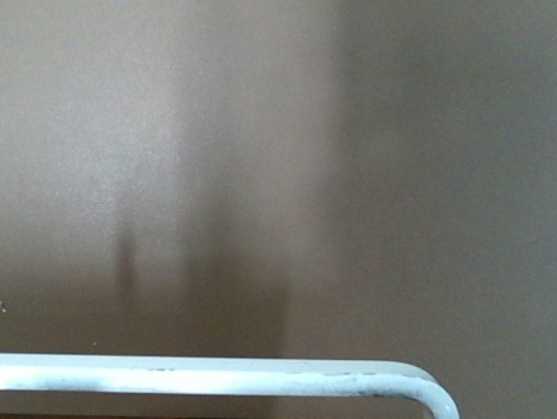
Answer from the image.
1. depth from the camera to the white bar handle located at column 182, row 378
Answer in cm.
15.0
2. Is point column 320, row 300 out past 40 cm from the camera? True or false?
False.
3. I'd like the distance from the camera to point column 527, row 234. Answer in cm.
29.2
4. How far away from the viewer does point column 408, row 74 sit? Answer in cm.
27.5
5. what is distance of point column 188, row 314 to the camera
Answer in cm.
28.9
